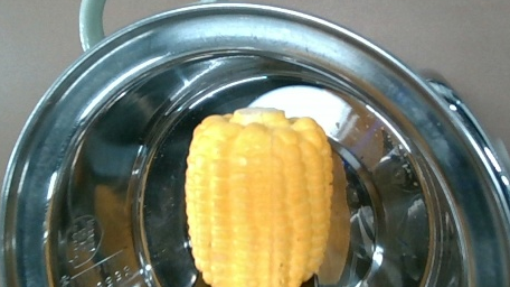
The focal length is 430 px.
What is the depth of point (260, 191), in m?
0.140
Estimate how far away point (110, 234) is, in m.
0.244
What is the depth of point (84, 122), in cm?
20.1
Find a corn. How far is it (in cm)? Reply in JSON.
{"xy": [258, 174], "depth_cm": 13.9}
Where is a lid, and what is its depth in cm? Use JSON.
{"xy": [427, 264], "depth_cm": 23.6}
